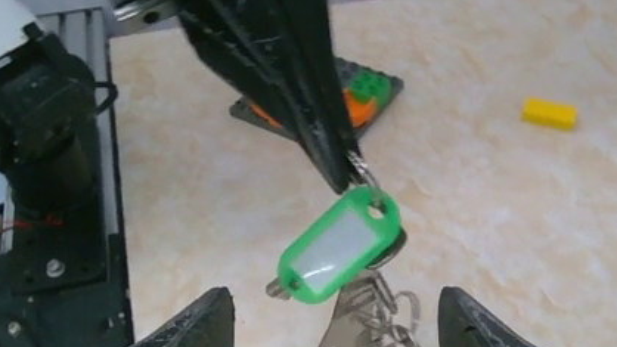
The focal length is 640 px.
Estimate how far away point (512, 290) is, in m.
0.494
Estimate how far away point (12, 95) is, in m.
0.426
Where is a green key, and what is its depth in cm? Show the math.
Pixel: (354, 232)
Endpoints: (285, 296), (390, 198)
Apparent size = √((390 − 285)² + (296 − 198)²) = 144 px
Real size ≈ 4.8 cm
Distance from the camera = focal length × real size ÷ apparent size = 640 × 4.8 ÷ 144 = 21.3 cm
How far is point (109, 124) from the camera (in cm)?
61.4
